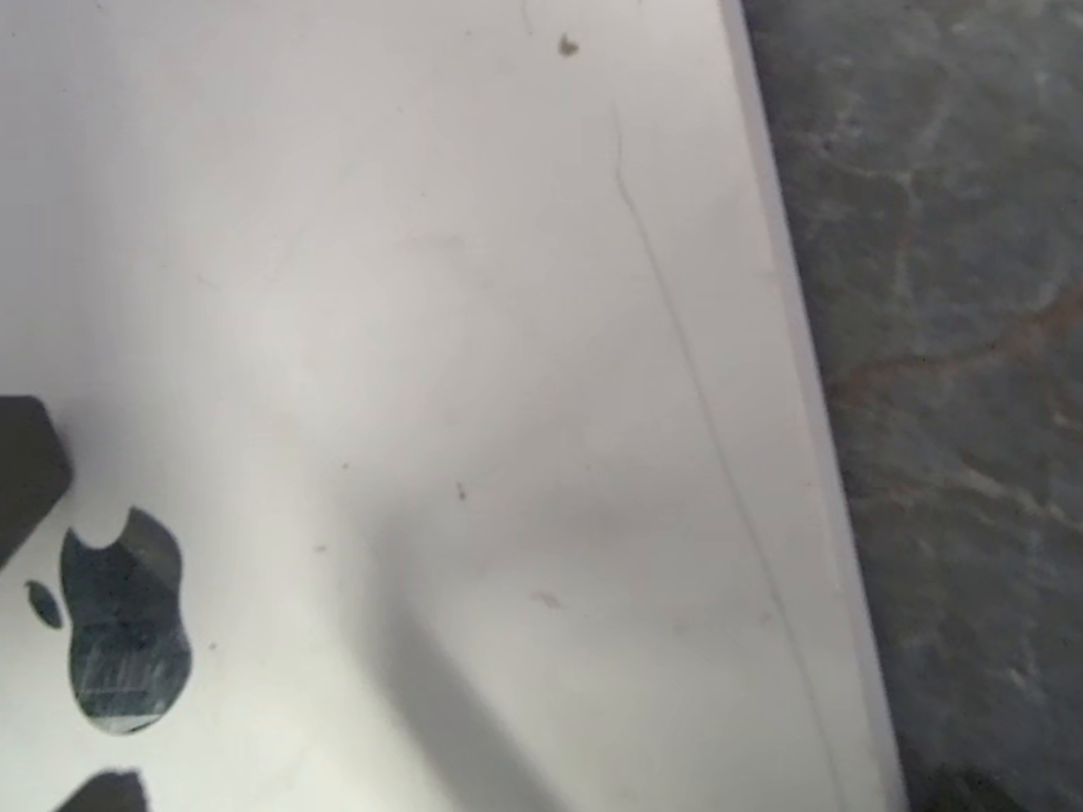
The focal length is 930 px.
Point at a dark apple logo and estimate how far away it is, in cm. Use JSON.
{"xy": [128, 618], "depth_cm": 14.7}
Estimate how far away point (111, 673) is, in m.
0.149
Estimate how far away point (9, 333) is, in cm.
16.2
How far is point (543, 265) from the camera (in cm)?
11.3
